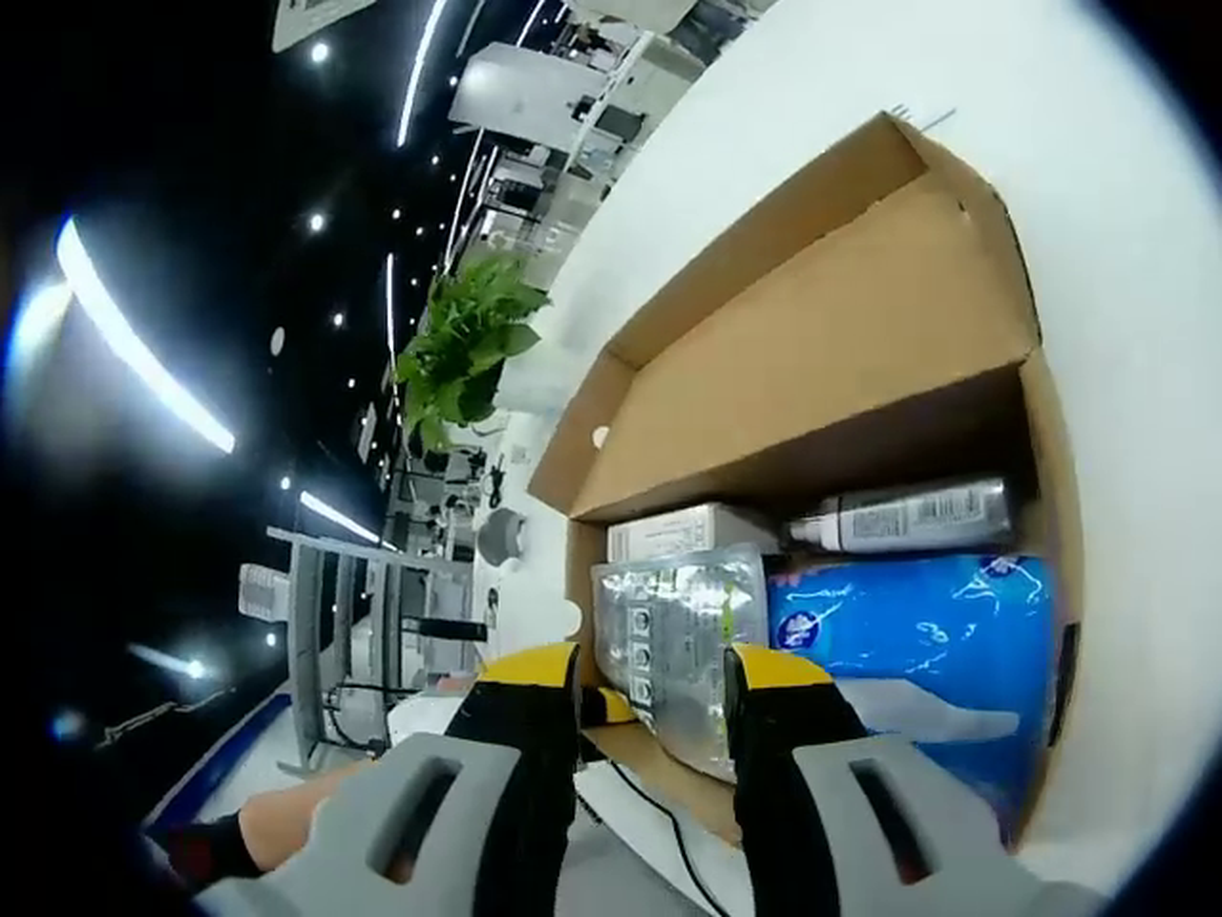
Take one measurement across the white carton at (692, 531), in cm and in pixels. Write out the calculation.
Physical size ≈ 2.4 cm
Edge pixels: (691, 506), (694, 552)
Size in pixels = √((694 − 691)² + (552 − 506)²) = 46 px
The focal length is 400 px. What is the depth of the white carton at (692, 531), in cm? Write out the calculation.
Distance from the camera = focal length × physical size / size in pixels = 400 × 2.4 / 46 = 20.9 cm
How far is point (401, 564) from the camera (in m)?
2.04
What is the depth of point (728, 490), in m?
0.19
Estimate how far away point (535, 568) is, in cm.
71.4
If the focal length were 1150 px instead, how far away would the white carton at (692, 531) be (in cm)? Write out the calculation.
Distance from the camera = focal length × physical size / size in pixels = 1150 × 2.4 / 46 = 60.0 cm
